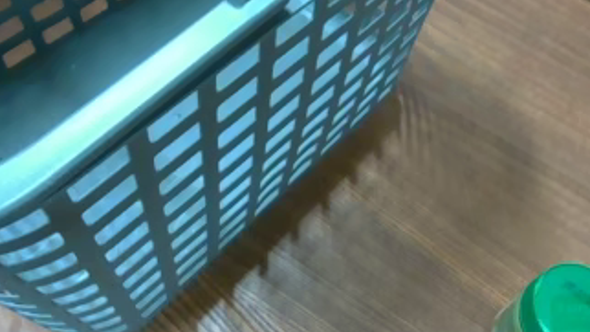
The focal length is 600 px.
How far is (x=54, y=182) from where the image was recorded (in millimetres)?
174

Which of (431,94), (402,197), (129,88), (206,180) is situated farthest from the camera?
(431,94)

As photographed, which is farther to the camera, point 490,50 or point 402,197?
point 490,50

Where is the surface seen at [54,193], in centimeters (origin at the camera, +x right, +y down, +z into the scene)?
(-6.9, 0.8, 17.7)

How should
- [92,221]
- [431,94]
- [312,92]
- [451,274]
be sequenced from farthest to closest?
[431,94] > [451,274] > [312,92] > [92,221]

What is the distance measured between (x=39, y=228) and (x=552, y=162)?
449 mm

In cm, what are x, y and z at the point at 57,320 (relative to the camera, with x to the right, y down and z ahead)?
(-12.9, 8.5, 33.1)

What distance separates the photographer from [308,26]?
28.0 cm

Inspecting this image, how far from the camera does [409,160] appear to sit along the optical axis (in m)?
0.520

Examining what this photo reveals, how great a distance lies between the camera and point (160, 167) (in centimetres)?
25.9

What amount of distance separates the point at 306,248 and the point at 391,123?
14.8cm

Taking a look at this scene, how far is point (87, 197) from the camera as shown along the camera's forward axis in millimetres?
227

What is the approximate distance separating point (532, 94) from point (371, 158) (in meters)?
0.184

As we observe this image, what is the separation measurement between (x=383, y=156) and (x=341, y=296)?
13.7 centimetres

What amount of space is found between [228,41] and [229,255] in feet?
0.928

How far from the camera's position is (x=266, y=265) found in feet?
1.509

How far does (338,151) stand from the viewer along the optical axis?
52.1 centimetres

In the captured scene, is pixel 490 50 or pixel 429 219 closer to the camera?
pixel 429 219

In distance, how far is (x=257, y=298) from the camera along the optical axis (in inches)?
17.51

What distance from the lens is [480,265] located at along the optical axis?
1.534ft

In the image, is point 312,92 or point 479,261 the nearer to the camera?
point 312,92

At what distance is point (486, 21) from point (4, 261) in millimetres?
532

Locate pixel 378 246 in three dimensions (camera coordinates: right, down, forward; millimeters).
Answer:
(68, 65, 472)
